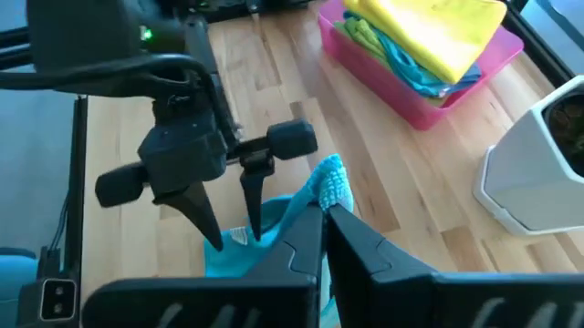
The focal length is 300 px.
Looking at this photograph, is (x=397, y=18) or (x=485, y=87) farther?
(x=485, y=87)

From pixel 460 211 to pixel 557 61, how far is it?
12.12 inches

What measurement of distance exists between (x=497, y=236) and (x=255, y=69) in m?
0.428

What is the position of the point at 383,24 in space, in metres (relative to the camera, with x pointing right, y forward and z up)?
(0.117, 0.397, 0.191)

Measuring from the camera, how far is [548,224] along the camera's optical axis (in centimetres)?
32.2

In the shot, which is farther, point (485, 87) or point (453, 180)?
point (485, 87)

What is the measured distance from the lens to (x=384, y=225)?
378mm

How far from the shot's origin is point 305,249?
69 millimetres

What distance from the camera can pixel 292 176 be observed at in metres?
0.412

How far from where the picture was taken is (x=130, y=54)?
0.154 m

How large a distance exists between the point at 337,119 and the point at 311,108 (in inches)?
1.72

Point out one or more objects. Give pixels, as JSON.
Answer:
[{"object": "small tuft", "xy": [328, 180]}]

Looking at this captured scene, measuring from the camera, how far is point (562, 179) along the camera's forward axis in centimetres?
26.0

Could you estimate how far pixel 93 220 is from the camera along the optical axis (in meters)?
0.392

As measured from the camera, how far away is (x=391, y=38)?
1.322 ft

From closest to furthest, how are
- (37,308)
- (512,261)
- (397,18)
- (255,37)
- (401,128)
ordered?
1. (37,308)
2. (512,261)
3. (397,18)
4. (401,128)
5. (255,37)

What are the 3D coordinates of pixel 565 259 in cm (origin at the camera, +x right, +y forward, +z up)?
(32.3, 35.3, -11.3)

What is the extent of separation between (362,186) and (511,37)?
30.4 centimetres
